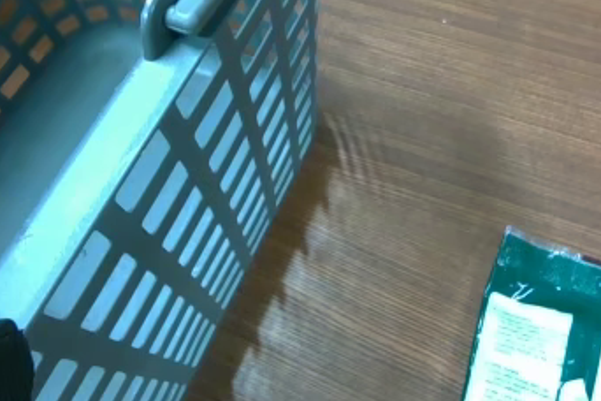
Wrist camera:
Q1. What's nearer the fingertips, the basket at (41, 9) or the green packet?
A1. the green packet

